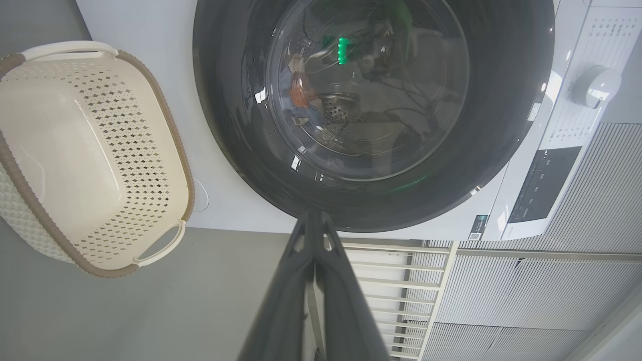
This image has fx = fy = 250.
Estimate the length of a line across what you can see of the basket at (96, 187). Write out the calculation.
True size: about 29.6 cm
Opposite edges: (96, 42), (96, 275)
Size in pixels = 275 - 42 = 233 px
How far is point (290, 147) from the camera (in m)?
0.44
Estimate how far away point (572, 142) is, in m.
0.36
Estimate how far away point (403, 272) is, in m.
0.63
